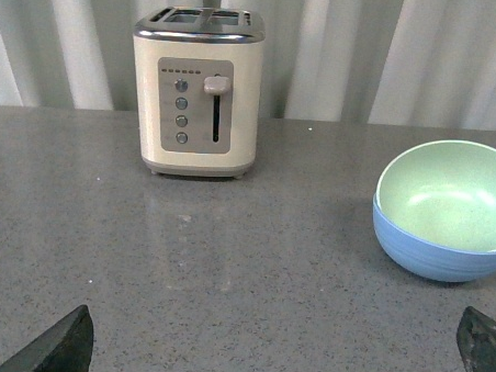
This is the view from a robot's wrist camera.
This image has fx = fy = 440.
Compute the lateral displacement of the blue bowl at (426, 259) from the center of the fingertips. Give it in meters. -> Right 0.158 m
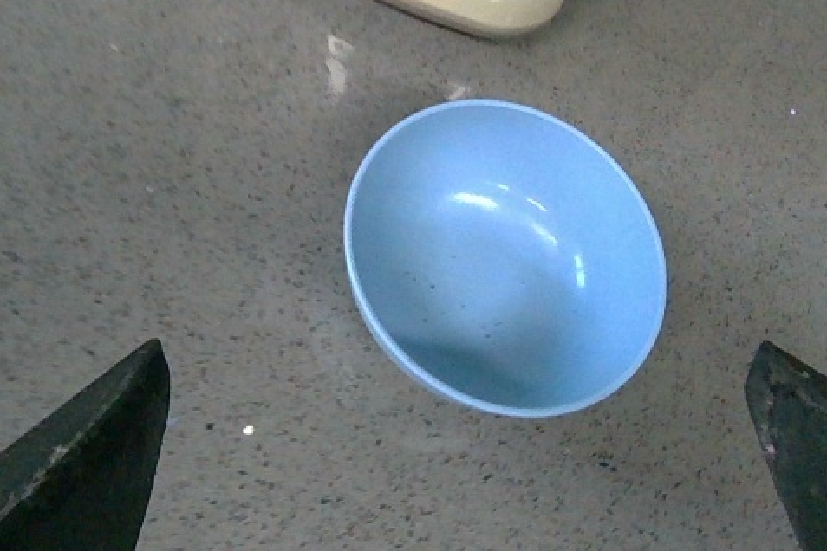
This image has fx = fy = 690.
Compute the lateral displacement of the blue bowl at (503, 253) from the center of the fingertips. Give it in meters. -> Right 0.047 m
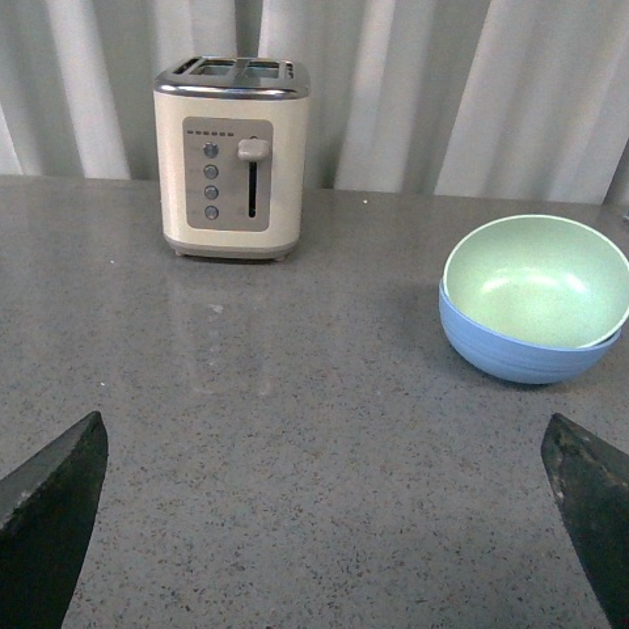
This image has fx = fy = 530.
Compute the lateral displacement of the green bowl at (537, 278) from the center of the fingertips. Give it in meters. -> Right 0.222 m
